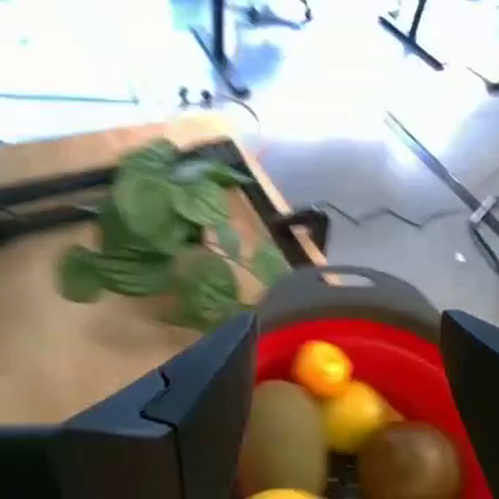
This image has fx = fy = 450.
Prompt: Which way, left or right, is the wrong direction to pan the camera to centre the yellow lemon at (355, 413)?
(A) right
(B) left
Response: (B) left

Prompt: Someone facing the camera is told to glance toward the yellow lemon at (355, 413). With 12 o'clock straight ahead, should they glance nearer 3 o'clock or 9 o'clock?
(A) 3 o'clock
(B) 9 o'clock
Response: (B) 9 o'clock

